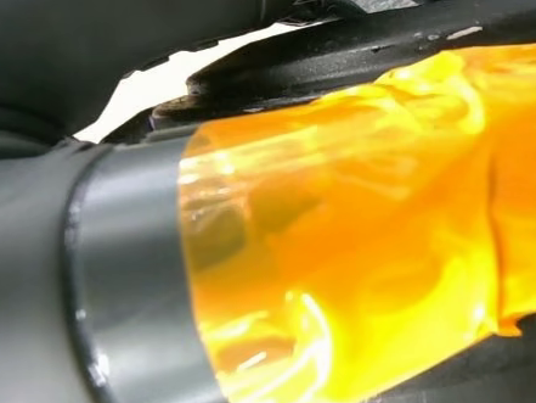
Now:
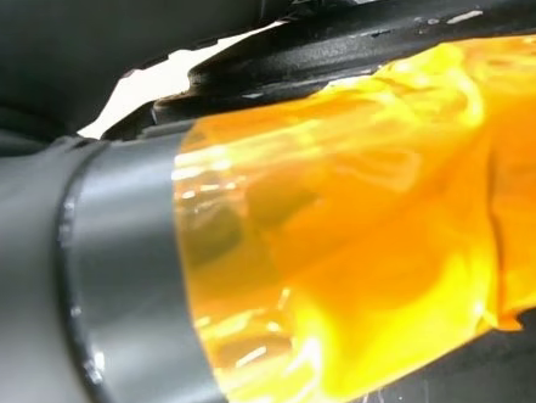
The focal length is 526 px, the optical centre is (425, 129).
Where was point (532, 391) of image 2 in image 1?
[529, 402]
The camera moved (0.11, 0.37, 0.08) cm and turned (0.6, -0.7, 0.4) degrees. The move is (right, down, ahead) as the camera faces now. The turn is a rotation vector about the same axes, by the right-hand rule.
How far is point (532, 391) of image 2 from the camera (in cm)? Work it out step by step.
In image 1: (529, 402)
Lens distortion: small
Without the rotation = (529, 402) rotated by (-0.6, 0.7, -0.4) degrees = (538, 409)
Disparity in y = 409 − 391 = 18 px
Pixels from centre = 409 − 129 = 280 px
Depth = (focal length × move down − pixels from centre × move ahead) / disparity = (526 × 0.37 − 280 × 0.08) / 18 = (194.62 − 22.4) / 18 = 172.22 / 18 = 9.6 cm
